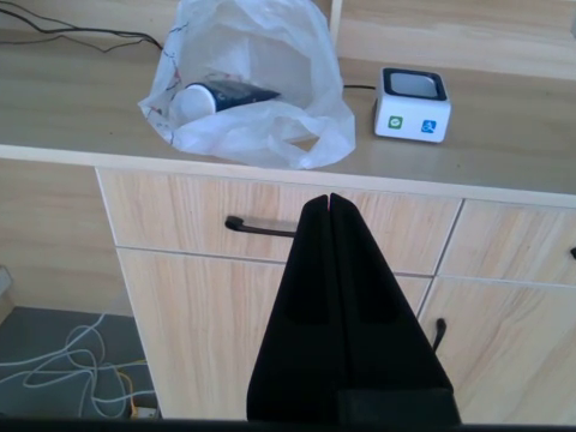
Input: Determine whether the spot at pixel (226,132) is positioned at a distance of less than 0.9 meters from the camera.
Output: Yep
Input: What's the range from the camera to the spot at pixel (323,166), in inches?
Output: About 18.6 inches
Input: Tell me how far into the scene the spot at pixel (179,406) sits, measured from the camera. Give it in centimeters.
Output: About 80.3 centimeters
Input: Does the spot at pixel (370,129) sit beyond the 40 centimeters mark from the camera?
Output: Yep
